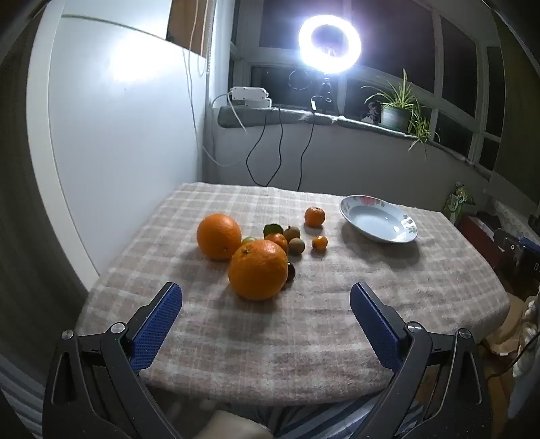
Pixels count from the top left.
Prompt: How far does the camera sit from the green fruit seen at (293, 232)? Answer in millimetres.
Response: Approximately 331 millimetres.

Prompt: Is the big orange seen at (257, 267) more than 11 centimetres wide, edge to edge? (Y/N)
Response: N.

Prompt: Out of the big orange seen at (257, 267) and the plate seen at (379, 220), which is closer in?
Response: The big orange.

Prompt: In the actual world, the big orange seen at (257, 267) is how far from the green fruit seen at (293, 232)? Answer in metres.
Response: Approximately 0.129 metres.

